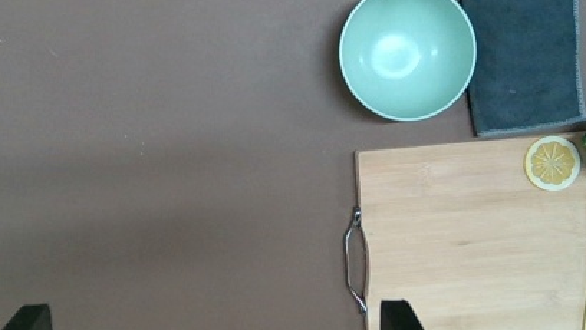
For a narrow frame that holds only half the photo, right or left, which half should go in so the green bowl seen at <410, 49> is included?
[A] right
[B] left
[A] right
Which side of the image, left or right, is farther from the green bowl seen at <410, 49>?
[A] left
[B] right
[A] left
